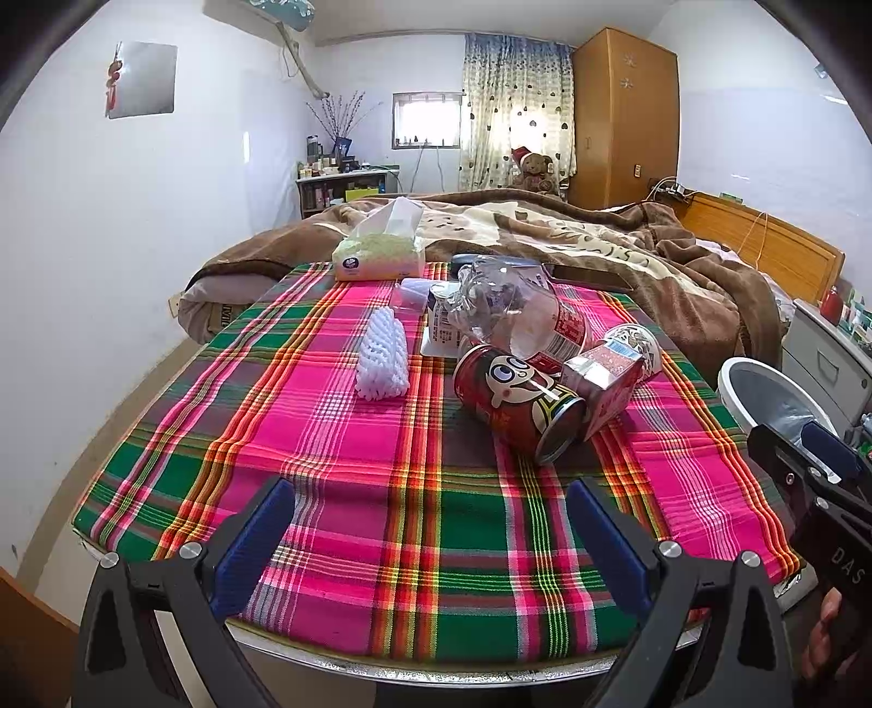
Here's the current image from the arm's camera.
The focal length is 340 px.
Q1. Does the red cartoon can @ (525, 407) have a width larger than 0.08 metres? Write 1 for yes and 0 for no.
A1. 0

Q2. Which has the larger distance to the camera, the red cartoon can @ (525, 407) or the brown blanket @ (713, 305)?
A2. the brown blanket

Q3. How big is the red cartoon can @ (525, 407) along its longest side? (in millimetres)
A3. 95 millimetres

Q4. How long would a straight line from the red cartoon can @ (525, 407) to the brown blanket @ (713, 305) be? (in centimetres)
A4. 88.5 centimetres

